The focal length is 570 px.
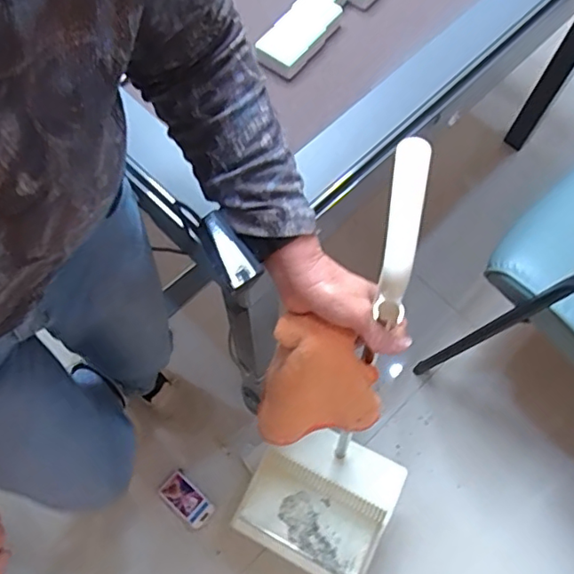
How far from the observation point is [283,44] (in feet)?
2.307

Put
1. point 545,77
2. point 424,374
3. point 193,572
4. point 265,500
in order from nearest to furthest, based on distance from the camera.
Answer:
1. point 265,500
2. point 193,572
3. point 424,374
4. point 545,77

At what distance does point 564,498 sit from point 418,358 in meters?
0.448

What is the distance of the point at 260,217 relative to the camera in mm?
473

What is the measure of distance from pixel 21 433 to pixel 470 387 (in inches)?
41.23

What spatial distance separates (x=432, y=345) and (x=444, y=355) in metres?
0.198

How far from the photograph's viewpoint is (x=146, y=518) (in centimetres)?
122.2

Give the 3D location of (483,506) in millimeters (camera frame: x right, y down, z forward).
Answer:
(434, 485, 1248)

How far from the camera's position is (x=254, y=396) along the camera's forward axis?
4.376 ft

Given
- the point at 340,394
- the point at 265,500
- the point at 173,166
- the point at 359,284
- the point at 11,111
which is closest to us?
the point at 11,111

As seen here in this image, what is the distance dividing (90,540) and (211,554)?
256 mm

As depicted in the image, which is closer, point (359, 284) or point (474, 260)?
point (359, 284)

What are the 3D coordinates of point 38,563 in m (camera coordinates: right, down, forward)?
(-0.495, 0.552, 1.125)

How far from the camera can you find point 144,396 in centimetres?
128.3

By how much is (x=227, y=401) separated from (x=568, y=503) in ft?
2.615

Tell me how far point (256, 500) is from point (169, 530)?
263 millimetres

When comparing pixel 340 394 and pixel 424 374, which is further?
pixel 424 374

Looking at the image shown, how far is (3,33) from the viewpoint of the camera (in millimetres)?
236

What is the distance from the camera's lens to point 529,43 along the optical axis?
156.6 cm

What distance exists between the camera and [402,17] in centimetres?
77.3

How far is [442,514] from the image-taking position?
124.5 cm

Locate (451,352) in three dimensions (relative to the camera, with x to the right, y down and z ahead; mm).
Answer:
(363, 144, 1247)

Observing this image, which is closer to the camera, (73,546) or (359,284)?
(359,284)
